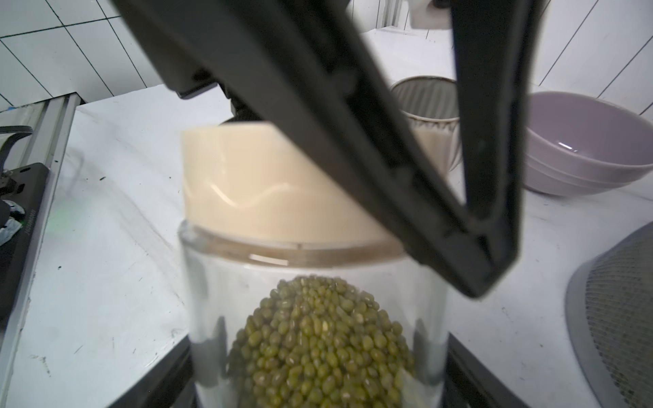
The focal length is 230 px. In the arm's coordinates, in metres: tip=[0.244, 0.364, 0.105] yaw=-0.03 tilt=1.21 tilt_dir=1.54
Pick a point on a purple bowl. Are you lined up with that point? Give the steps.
Purple bowl: pixel (574, 155)
Where the gripper would land if it went straight down: (318, 372)
Offset right in the picture ≈ 0.214 m
Offset up in the picture ≈ 0.130 m
Picture right, in the arm's axes = (cos(yaw), sin(yaw)) = (cos(-0.03), sin(-0.03)) = (1.000, -0.030)
Picture up, in the arm's axes = (-sin(yaw), cos(yaw)) = (0.030, 1.000)
Move = offset right × picture right + offset up × picture up = 0.214 × (1.000, -0.030) + 0.130 × (0.030, 1.000) = (0.218, 0.124) m
Target = tip + move = (0.244, 0.364) + (0.218, 0.124) = (0.462, 0.488) m
Distance to move = √(0.218² + 0.124²) = 0.251 m
Lined up (within 0.02 m)? 0.251 ≥ 0.02, so no
